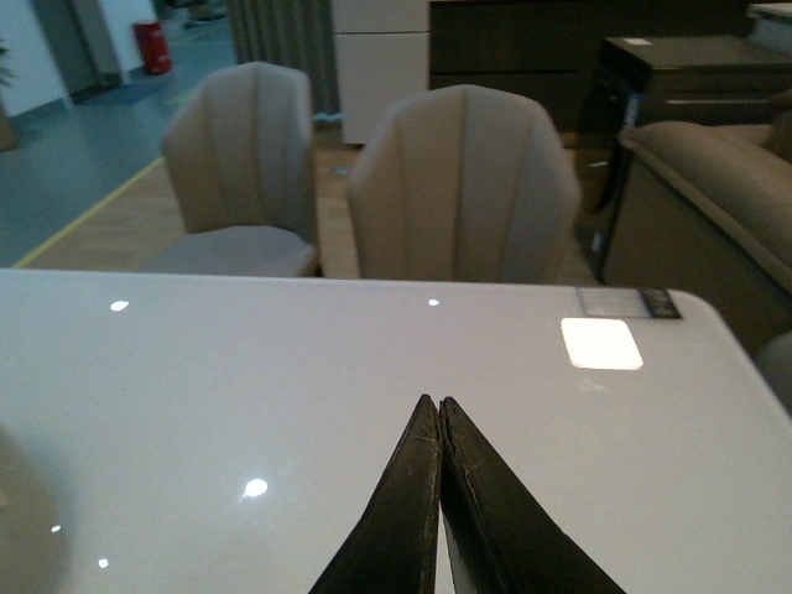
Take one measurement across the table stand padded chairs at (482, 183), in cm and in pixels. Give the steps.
True size ~ 42.9 cm
Endpoints: (348, 182), (578, 185)
Apparent size = sqrt((578 - 348)**2 + (185 - 182)**2) = 230 px
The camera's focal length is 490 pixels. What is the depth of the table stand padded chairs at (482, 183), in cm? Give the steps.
Distance = focal length * true size / apparent size = 490 * 42.9 / 230 = 91.4 cm
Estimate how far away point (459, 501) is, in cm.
7.8
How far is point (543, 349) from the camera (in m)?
0.661
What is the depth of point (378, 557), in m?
0.061
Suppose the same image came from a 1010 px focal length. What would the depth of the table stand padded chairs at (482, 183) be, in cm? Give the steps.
Distance = focal length * true size / apparent size = 1010 * 42.9 / 230 = 188.4 cm
